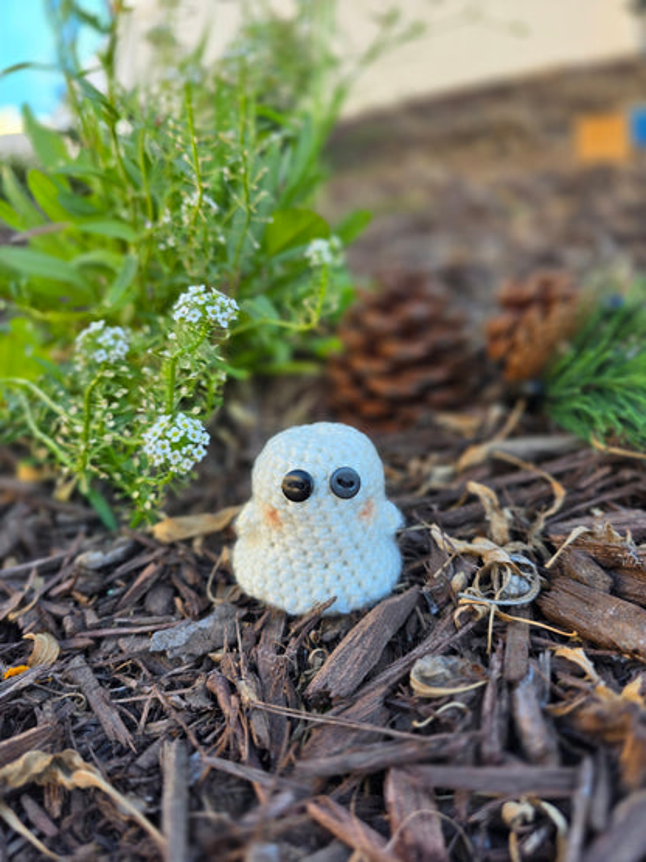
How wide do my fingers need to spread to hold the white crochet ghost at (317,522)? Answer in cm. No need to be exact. roughly 5 cm
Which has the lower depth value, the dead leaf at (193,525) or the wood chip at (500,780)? the wood chip
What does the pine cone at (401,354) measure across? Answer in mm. roughly 69 mm
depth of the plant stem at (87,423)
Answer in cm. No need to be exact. roughly 32 cm
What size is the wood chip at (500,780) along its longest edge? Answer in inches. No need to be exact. roughly 2 in
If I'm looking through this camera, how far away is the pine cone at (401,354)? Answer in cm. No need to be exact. roughly 47 cm
